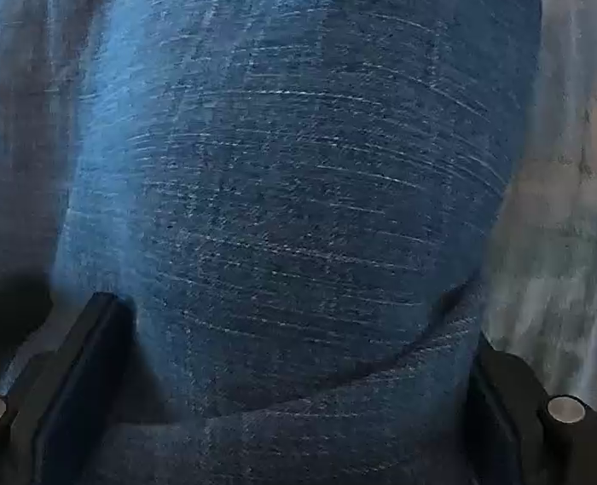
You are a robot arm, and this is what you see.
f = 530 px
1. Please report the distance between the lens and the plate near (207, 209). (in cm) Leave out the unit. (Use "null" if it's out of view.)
null
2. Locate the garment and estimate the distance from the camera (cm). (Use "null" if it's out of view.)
(289, 93), 8.3 cm
